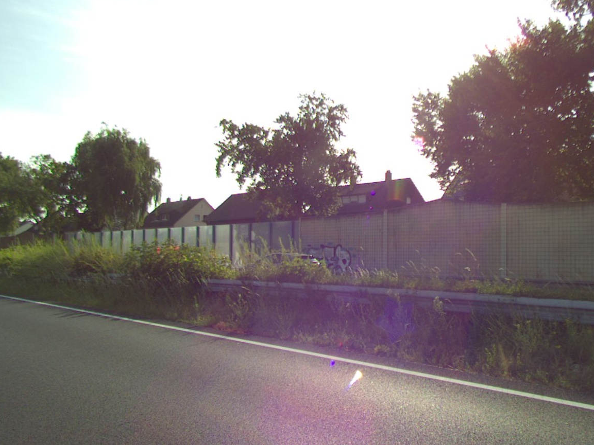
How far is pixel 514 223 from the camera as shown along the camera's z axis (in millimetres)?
19508

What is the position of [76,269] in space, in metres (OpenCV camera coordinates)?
(-7.23, 1.54, 18.01)

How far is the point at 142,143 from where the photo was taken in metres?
60.5

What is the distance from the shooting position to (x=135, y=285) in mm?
14916

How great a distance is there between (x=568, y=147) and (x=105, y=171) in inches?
1786

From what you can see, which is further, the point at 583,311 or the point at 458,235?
the point at 458,235

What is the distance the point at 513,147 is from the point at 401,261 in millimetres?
6993

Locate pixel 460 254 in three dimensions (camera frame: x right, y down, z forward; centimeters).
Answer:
(700, 132, 2122)

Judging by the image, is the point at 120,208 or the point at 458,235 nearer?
the point at 458,235

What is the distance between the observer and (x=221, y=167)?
36971 mm

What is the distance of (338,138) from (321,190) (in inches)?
225

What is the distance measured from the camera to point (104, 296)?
618 inches

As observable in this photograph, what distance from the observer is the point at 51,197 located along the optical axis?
2417 inches

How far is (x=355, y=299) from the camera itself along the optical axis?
927 centimetres

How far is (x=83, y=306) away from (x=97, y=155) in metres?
42.9

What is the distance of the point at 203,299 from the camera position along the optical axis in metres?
12.5

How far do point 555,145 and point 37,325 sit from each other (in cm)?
2018

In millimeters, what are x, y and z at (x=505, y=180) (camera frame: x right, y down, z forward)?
(9679, -1902, 22931)

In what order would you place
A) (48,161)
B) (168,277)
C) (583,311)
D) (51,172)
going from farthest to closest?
(48,161)
(51,172)
(168,277)
(583,311)

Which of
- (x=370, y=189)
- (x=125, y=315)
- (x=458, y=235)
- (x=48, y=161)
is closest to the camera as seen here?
(x=125, y=315)

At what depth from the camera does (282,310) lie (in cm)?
1026

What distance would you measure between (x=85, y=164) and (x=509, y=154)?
151 ft

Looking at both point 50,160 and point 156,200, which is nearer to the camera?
point 156,200
